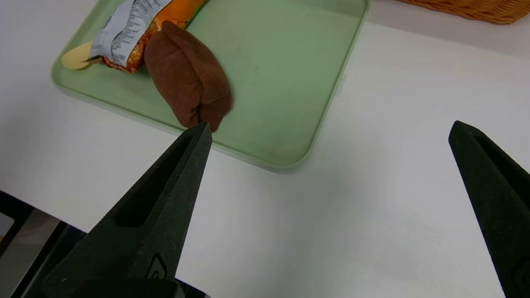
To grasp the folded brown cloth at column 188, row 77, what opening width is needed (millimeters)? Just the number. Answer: 74
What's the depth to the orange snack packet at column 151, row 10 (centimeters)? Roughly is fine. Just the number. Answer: 38
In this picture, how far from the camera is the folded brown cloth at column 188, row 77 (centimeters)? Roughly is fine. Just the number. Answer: 32
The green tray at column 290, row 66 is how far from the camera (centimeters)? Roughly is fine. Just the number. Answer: 39
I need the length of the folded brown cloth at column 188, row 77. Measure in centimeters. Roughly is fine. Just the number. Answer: 13
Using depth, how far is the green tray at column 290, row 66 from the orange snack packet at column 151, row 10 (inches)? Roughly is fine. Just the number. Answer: 7
